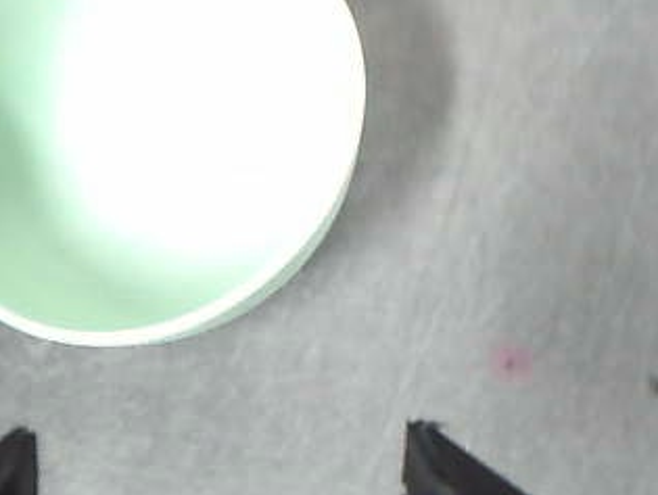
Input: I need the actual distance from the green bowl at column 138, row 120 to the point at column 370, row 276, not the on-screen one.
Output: It's about 10.2 centimetres.
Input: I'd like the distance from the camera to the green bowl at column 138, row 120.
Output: I'd estimate 32.6 centimetres.
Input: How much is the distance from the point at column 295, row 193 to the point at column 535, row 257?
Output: I get 7.6 centimetres.
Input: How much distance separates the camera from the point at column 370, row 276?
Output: 29.2 centimetres, roughly.
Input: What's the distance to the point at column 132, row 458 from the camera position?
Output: Roughly 28.8 centimetres from the viewpoint.
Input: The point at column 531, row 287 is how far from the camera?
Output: Somewhere near 28.3 centimetres.
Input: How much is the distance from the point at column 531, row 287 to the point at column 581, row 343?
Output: Roughly 2.1 centimetres.
